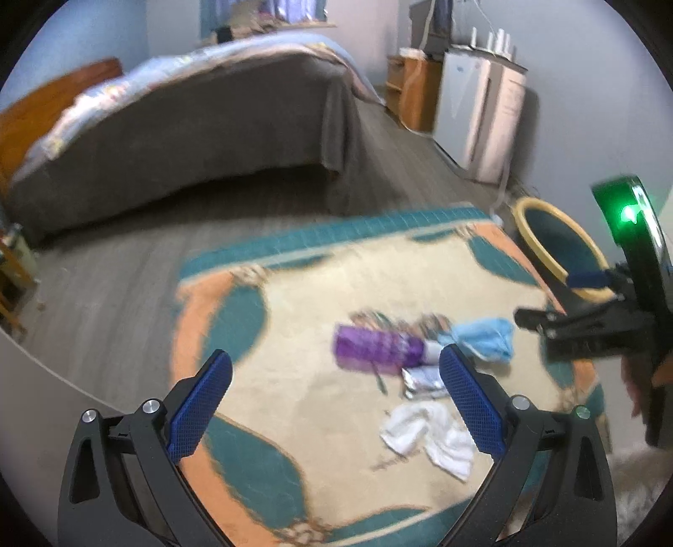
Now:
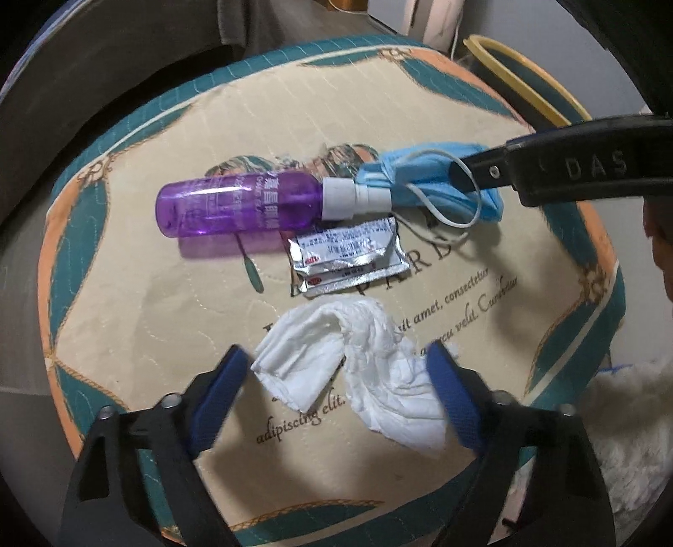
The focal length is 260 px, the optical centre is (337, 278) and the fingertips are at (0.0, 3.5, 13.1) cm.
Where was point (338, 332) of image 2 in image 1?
[425, 417]
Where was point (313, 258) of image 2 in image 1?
[416, 381]
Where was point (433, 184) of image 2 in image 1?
[479, 342]
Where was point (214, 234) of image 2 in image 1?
[364, 359]
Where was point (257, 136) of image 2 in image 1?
[380, 296]
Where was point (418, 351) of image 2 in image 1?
[461, 428]
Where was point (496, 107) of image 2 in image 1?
[525, 278]
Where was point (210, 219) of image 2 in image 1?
[367, 354]
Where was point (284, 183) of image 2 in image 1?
[408, 342]
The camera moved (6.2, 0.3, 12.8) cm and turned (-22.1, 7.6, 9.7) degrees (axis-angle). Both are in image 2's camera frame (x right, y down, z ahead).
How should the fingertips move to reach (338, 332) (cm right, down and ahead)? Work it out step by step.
Same point in image 1: (425, 417)
Lens distortion: too large to triangulate
Depth ≈ 11.3 cm
Right of the camera = (x - centre x) · depth / focal length = (338 - 337) · 11.3 / 260 = 0.0 cm
Down from the camera = (y - centre y) · depth / focal length = (332 - 278) · 11.3 / 260 = 2.3 cm
Offset = (right, down, depth) - fingertips = (0.0, 2.3, 11.3) - (0.0, 3.5, 13.1) = (0.0, -1.2, -1.8) cm
Between the fingers? maybe
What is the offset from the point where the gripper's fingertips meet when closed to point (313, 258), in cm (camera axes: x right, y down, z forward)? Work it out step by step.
Same point in image 1: (416, 381)
Lens distortion: too large to triangulate
Depth ≈ 12.1 cm
Right of the camera = (x - centre x) · depth / focal length = (313 - 337) · 12.1 / 260 = -1.1 cm
Down from the camera = (y - centre y) · depth / focal length = (258 - 278) · 12.1 / 260 = -0.9 cm
Offset = (right, down, depth) - fingertips = (-1.1, -0.9, 12.1) - (0.0, 3.5, 13.1) = (-1.1, -4.4, -1.0) cm
Between the fingers? no
